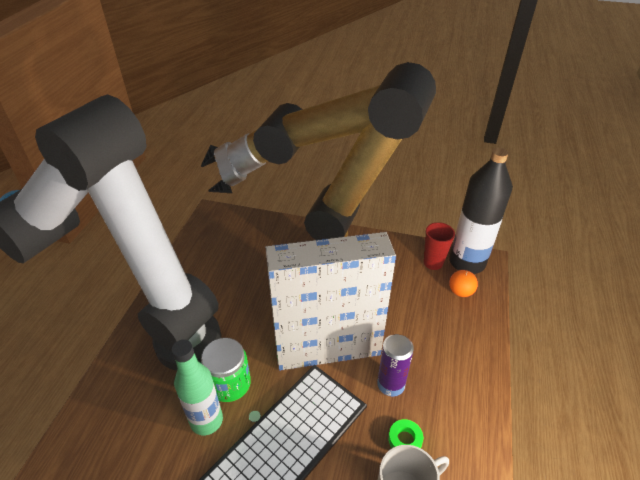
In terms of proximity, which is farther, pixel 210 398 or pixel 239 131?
pixel 239 131

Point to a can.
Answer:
[394,364]

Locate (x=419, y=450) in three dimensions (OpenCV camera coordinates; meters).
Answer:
(0.154, 0.326, 0.768)

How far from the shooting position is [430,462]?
76.2 cm

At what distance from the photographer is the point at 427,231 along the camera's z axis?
113.7cm

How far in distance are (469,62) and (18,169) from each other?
288.2 cm

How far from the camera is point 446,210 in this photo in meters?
2.339

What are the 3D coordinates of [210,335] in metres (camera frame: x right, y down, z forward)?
(-0.220, 0.192, 0.999)

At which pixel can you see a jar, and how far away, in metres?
[227,368], 0.871 metres

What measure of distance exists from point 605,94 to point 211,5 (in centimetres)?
252.1

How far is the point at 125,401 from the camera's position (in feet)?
3.064

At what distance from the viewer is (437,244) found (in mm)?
1105

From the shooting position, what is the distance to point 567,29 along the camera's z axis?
3912mm

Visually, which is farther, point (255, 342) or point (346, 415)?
point (255, 342)

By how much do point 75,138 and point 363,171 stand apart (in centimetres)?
47.3

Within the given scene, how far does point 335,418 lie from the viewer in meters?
0.892

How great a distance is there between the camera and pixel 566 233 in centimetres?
222.6

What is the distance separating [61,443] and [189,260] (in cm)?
46.8
